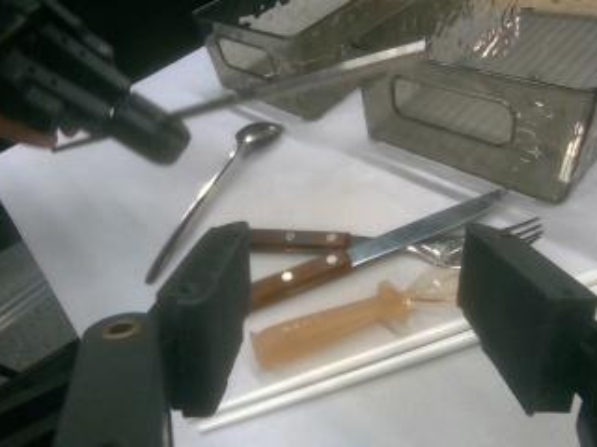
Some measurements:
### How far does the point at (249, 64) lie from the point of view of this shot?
~14.7 inches

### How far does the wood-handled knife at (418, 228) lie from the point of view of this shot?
~9.4 inches

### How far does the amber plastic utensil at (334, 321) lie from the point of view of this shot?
~8.0 inches

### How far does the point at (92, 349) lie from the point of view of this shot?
~2.5 inches

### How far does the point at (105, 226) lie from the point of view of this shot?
~12.8 inches

